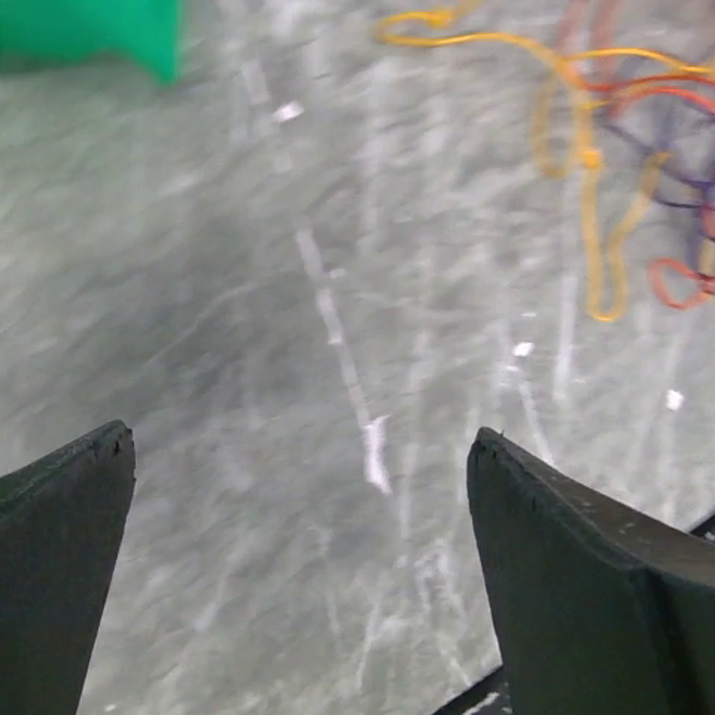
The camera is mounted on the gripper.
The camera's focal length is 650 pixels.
Distance of the green plastic bin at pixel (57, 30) from the gripper fingertips?
0.127 metres.
